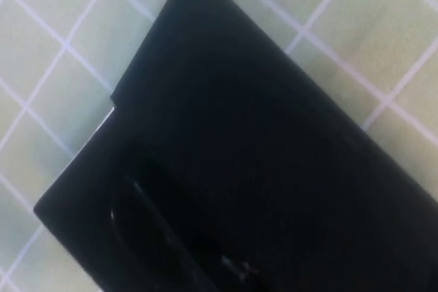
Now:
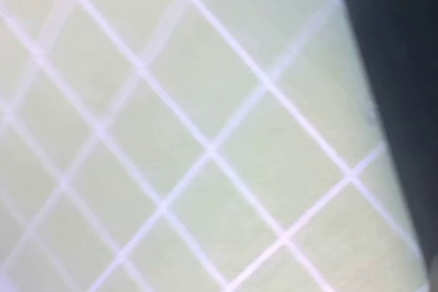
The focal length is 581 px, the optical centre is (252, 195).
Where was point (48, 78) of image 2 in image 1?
out of view
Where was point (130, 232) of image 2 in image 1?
out of view
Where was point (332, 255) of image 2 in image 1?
out of view
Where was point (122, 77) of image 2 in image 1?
out of view
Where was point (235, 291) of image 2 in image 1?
out of view
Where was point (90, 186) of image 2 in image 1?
out of view
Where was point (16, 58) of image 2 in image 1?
out of view
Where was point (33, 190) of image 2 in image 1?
out of view
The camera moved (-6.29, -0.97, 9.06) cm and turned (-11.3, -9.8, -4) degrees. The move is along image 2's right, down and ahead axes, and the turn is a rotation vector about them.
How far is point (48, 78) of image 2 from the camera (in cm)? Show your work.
In image 1: out of view, so can't triangulate
Estimated depth: about 30.3 cm
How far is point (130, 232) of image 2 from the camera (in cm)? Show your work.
In image 1: out of view, so can't triangulate
Estimated depth: about 29.7 cm
